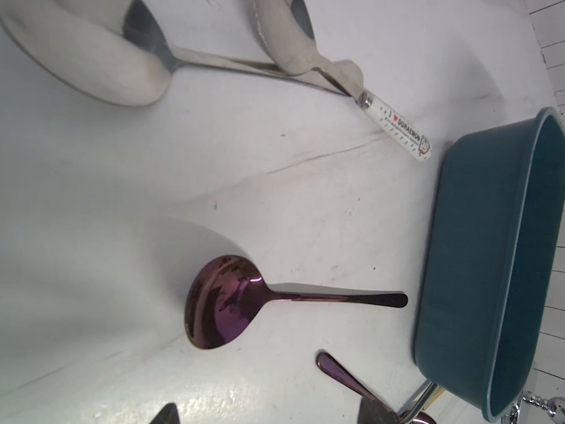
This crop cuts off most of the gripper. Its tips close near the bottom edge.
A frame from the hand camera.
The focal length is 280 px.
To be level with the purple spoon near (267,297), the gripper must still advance 7 cm.
